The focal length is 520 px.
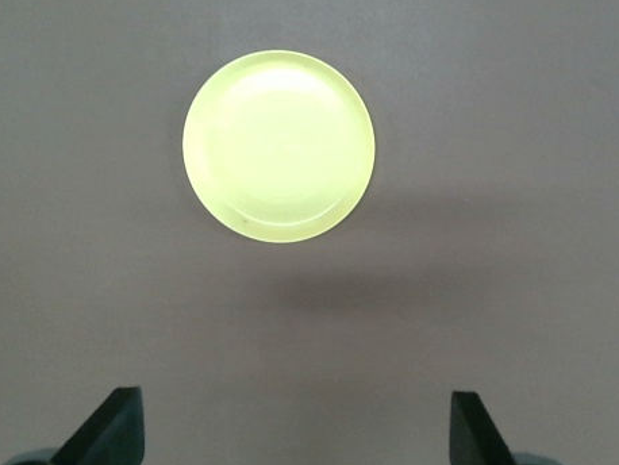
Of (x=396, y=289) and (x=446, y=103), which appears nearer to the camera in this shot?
(x=446, y=103)

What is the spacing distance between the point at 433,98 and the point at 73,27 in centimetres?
35.9

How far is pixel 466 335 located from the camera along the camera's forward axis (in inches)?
21.75

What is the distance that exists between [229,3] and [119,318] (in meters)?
0.34

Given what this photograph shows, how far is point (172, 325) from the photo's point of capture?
22.44 inches

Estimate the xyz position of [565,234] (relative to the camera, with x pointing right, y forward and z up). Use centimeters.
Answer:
(26.4, 52.6, -0.2)

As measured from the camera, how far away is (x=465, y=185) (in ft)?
1.71

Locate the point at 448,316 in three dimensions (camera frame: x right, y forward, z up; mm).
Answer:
(147, 550, -89)

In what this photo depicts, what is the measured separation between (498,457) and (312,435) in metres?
0.51

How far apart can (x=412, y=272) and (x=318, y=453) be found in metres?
0.23

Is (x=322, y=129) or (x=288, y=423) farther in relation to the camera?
(x=288, y=423)

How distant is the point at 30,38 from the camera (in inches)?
20.31

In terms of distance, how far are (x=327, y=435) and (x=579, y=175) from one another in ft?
1.27

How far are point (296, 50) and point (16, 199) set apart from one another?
326 millimetres

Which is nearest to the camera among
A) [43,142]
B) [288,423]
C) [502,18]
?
[502,18]

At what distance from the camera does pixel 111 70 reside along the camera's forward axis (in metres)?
0.52

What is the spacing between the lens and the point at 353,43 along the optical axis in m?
0.50

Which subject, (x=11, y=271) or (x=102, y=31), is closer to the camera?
(x=102, y=31)

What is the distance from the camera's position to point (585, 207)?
1.703 feet

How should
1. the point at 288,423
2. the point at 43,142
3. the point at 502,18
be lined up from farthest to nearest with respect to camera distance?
1. the point at 288,423
2. the point at 43,142
3. the point at 502,18

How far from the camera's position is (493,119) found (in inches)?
19.97

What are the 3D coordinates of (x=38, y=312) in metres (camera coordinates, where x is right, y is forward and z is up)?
(-0.289, 0.575, -0.086)

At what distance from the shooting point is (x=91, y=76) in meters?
0.52
